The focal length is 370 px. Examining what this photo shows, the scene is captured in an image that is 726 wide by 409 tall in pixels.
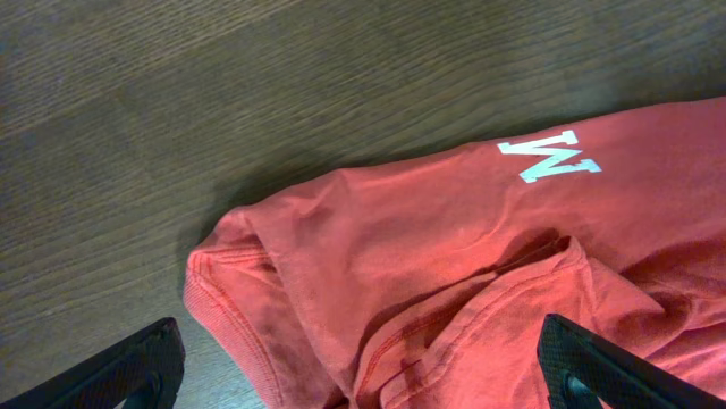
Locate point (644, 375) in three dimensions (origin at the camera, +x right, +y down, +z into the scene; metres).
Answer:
(0.049, 0.030, 0.063)

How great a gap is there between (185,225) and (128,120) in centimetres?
6.5

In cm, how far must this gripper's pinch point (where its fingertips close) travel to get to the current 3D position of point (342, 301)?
10.3

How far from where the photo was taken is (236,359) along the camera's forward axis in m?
0.227

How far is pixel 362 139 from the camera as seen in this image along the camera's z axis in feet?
0.673

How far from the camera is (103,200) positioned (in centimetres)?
21.0

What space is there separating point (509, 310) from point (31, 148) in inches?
11.16

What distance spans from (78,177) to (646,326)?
13.03 inches

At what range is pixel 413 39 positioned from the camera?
19.6 centimetres

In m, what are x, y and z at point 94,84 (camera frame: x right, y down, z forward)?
(-0.146, -0.066, 0.198)

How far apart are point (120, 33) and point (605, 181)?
0.893ft

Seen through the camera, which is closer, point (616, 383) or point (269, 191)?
point (616, 383)

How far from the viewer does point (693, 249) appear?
20.3 cm

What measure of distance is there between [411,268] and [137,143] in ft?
0.551

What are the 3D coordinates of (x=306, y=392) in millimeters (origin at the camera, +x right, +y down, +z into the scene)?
(-34, 112, 220)

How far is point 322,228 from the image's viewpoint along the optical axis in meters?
0.193

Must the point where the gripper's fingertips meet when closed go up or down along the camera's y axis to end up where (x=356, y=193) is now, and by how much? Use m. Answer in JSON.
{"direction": "up", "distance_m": 0.040}

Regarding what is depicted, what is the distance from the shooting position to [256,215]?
18.7 cm

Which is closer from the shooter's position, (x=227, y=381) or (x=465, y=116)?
(x=465, y=116)

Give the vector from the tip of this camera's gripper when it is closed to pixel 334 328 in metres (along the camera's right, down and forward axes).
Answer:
(-0.014, 0.030, 0.094)

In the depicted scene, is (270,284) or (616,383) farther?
(270,284)

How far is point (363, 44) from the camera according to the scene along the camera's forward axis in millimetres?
196

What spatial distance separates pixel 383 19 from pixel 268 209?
11.6 centimetres

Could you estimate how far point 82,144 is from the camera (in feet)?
0.669

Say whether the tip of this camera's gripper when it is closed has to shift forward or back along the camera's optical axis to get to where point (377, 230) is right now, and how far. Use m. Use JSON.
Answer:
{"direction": "forward", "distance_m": 0.110}
